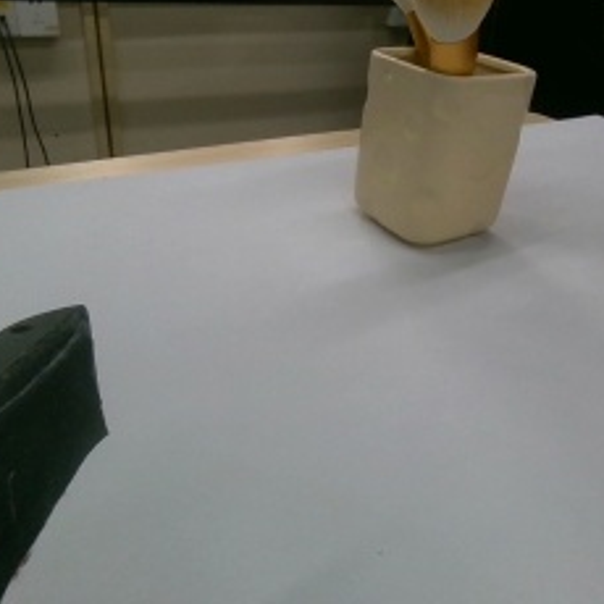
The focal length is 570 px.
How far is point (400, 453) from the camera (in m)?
0.222
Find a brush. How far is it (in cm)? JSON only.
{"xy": [447, 24], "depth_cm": 28.6}
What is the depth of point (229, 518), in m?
0.191
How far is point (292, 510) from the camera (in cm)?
19.6
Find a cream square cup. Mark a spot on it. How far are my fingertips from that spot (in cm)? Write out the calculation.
Where the fingertips would meet: at (359, 322), depth: about 11.2 cm
Cream square cup: at (439, 122), depth: about 32.1 cm
Forward = object depth - fingertip depth = 32.1 - 11.2 = 20.9 cm
Right of the fingertips: about 6.5 cm
Down from the fingertips: about -10.1 cm
Straight-line distance = sqrt(forward^2 + right^2 + down^2) = sqrt(20.9^2 + 6.5^2 + (-10.1)^2) = 24.1 cm
